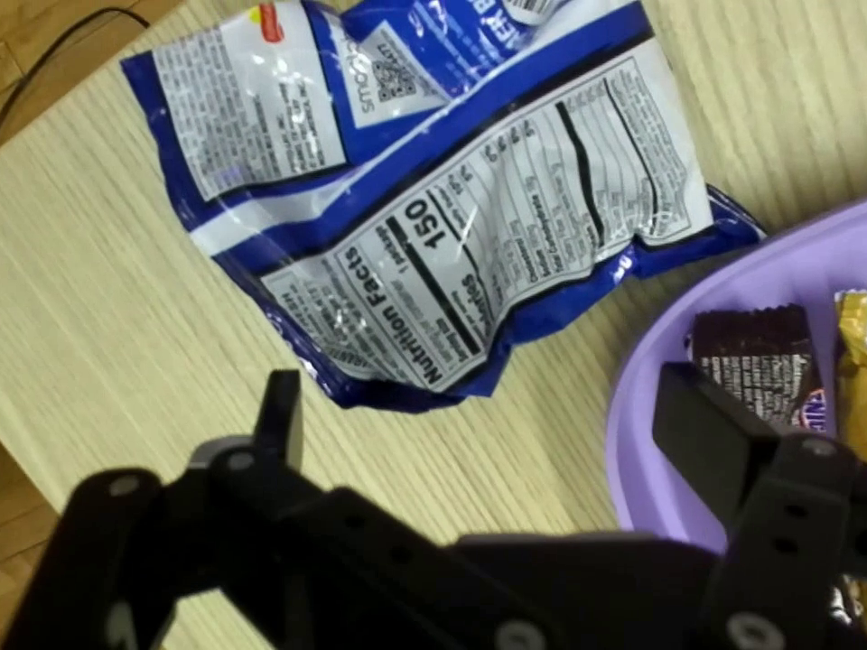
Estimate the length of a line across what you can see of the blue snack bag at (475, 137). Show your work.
True size ≈ 12.3 cm
Endpoints: (225, 270), (656, 41)
Apparent size = √((656 - 225)² + (270 - 41)²) = 488 px
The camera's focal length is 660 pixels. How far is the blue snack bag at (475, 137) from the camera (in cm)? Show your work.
Depth = focal length × true size / apparent size = 660 × 12.3 / 488 = 16.6 cm
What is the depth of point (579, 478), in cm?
23.5
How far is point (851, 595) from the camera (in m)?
0.200
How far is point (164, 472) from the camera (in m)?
0.254
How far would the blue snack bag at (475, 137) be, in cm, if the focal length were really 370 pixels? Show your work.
Depth = focal length × true size / apparent size = 370 × 12.3 / 488 = 9.3 cm
